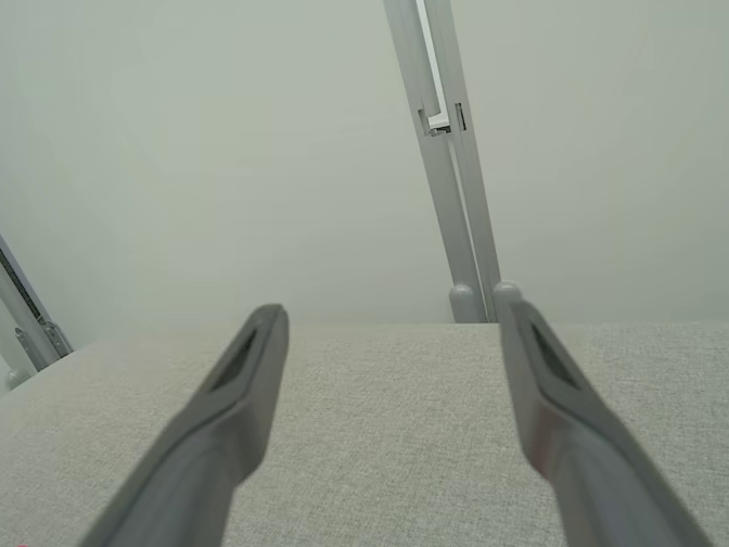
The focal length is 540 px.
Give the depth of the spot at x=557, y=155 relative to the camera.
67.0 centimeters or so.
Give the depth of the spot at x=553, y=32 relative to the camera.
60.7 centimeters or so.
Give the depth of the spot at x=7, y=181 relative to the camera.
110.7 centimeters or so.
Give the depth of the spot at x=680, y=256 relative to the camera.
66.5 centimeters or so.
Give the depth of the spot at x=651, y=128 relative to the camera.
61.2 centimeters or so.
